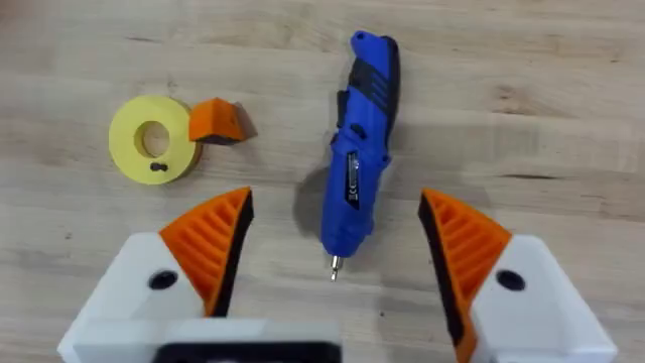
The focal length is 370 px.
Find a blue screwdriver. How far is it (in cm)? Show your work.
Pixel: (359, 160)
Endpoints: (344, 257), (376, 37)
Size in pixels = √((376 − 344)² + (257 − 37)²) = 222 px
Actual size ≈ 19.9 cm
Distance = focal length × actual size ÷ size in pixels = 370 × 19.9 ÷ 222 = 33.2 cm
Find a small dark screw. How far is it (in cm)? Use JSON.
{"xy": [156, 165], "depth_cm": 35.8}
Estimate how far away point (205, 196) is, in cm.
37.8
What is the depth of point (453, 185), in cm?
36.2
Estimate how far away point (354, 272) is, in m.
0.37
